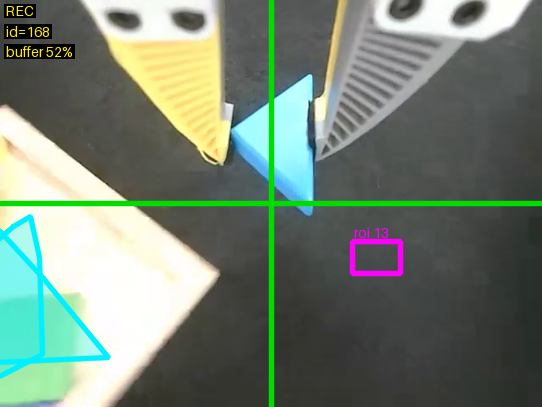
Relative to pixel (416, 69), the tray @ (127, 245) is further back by three inches.
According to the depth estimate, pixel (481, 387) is six inches from the camera.
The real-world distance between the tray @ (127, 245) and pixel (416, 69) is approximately five inches.
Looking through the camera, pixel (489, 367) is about six inches away.
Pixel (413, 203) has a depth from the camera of seven inches.
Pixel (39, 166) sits seven inches from the camera.
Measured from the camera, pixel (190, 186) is seven inches away.
